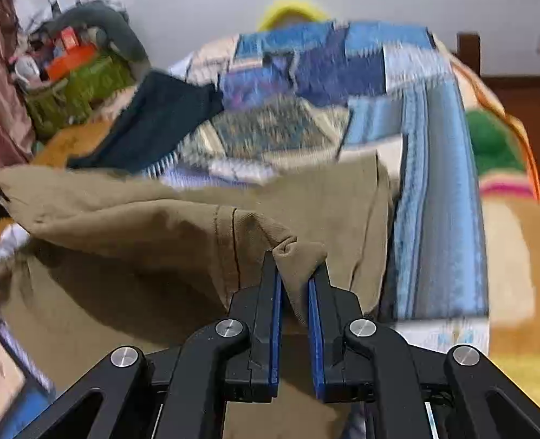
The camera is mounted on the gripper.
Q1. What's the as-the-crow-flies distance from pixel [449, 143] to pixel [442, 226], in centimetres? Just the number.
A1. 15.0

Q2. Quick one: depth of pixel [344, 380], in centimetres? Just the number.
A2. 6.8

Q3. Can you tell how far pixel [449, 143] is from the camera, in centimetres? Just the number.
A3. 34.9

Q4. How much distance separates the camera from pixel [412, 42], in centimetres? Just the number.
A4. 56.2

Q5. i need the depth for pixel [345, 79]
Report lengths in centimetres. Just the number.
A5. 58.4

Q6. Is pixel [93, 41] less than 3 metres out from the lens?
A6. Yes

